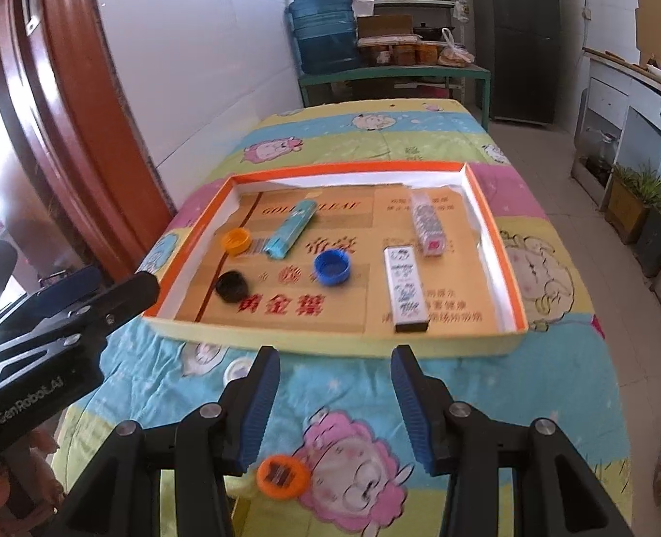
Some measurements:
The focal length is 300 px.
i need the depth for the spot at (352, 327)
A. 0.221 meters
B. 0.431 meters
A
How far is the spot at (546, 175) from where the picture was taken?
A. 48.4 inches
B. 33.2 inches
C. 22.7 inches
A
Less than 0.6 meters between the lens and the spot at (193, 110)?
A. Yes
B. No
A
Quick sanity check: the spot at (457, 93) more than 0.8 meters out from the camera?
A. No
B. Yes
B
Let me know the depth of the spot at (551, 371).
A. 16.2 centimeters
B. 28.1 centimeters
A
